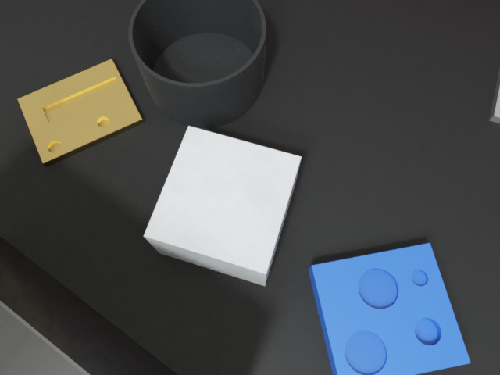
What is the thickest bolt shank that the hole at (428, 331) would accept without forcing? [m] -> 0.027 m
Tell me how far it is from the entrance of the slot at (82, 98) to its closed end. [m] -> 0.005 m
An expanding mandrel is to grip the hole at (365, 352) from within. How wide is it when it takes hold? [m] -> 0.041 m
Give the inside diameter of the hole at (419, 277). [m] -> 0.017 m
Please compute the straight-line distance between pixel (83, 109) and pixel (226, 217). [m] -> 0.259 m
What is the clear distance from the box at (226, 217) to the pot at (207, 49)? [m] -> 0.037 m
